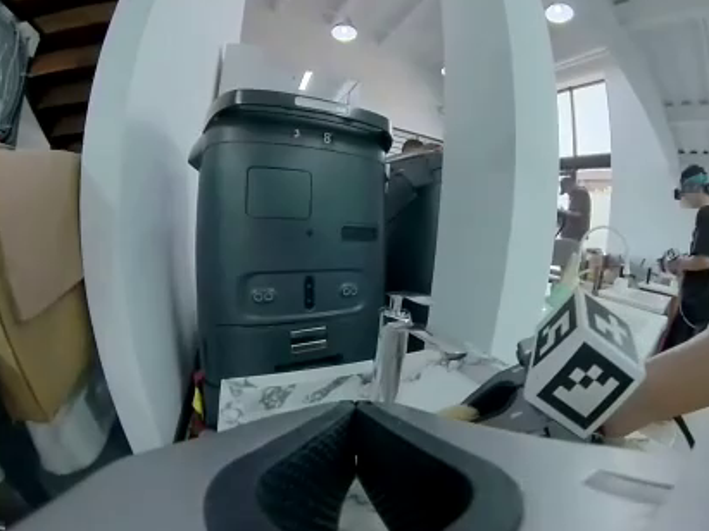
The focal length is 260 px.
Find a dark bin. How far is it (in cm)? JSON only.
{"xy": [292, 240], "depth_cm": 62.8}
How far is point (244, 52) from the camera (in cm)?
124.7
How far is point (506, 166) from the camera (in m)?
0.482
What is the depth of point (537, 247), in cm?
53.8
